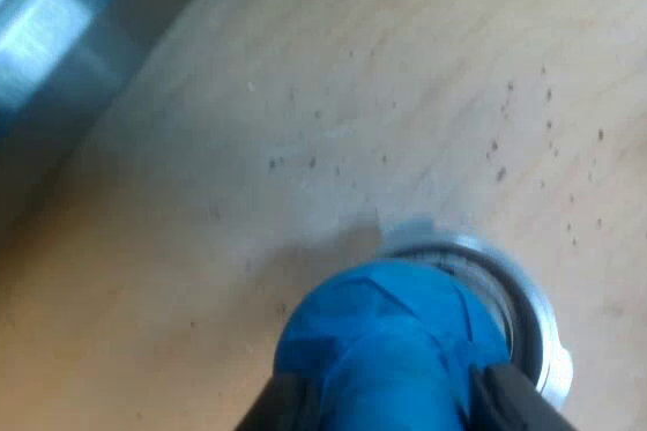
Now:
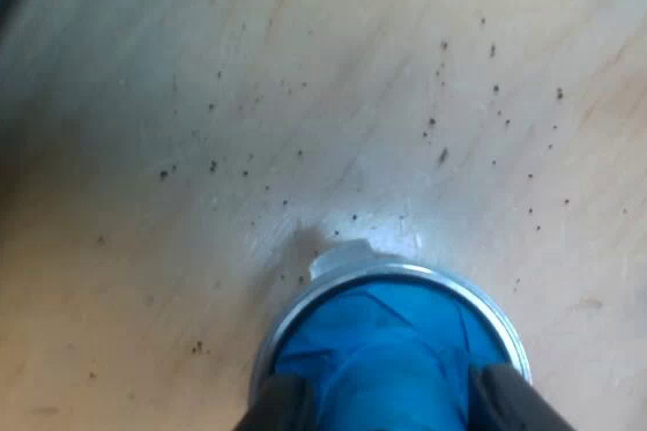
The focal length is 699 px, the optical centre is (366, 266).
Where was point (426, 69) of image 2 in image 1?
[493, 103]
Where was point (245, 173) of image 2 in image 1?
[338, 171]
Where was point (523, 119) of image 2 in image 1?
[569, 151]
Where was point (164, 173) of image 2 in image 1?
[273, 164]
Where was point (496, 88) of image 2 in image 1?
[549, 125]
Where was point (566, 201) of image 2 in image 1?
[599, 222]
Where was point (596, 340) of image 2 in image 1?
[615, 342]
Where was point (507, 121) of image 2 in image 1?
[556, 152]
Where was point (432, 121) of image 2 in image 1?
[495, 146]
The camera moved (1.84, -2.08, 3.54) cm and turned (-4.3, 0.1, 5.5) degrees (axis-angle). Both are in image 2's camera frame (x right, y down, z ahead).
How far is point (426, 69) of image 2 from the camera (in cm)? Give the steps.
In image 1: (493, 103)
Lens distortion: small
Without the rotation = (493, 103) rotated by (4.3, -0.1, -5.5) degrees = (475, 35)
Parallax in x = 475 − 426 = 49 px
Pixels from centre = 475 − 366 = 109 px
Depth = (focal length × move right − pixels from centre × move ahead) / parallax = (699 × 1.84 − 109 × 3.54) / 49 = (1286.16 − 385.86) / 49 = 900.3 / 49 = 18.4 cm
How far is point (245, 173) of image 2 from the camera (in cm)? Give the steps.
In image 1: (338, 171)
Lens distortion: small
Without the rotation = (338, 171) rotated by (4.3, -0.1, -5.5) degrees = (325, 120)
Parallax in x = 325 − 245 = 80 px
Pixels from centre = 325 − 366 = -41 px
Depth = (focal length × move right − pixels from centre × move ahead) / parallax = (699 × 1.84 − (-41) × 3.54) / 80 = (1286.16 − (-145.14)) / 80 = 1431.3 / 80 = 17.9 cm
